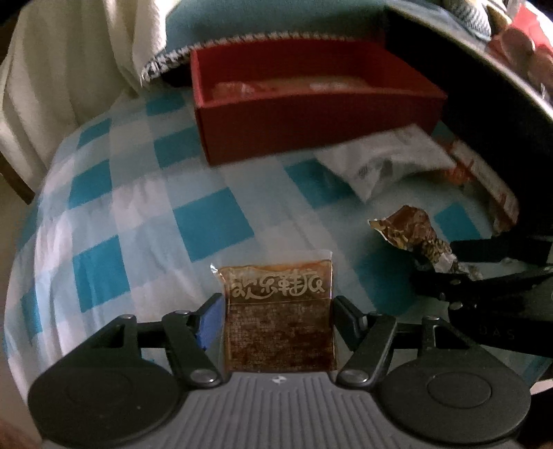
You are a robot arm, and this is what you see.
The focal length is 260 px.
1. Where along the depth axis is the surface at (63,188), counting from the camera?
It's roughly 21.5 centimeters from the lens.
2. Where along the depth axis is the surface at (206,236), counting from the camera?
It's roughly 20.0 centimeters from the lens.
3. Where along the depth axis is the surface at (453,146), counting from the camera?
It's roughly 24.2 centimeters from the lens.
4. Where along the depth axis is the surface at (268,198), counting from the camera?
It's roughly 22.1 centimeters from the lens.
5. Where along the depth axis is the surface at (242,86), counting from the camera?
It's roughly 25.5 centimeters from the lens.
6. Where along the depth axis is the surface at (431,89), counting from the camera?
It's roughly 24.0 centimeters from the lens.
